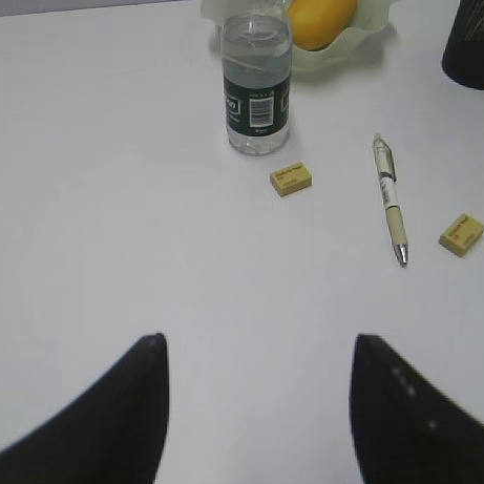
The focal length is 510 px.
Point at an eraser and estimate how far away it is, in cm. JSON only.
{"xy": [460, 236], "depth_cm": 40.8}
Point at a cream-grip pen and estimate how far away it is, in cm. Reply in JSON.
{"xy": [380, 149], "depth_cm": 47.4}
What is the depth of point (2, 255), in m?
0.42
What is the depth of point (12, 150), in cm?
49.7
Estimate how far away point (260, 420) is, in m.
0.34
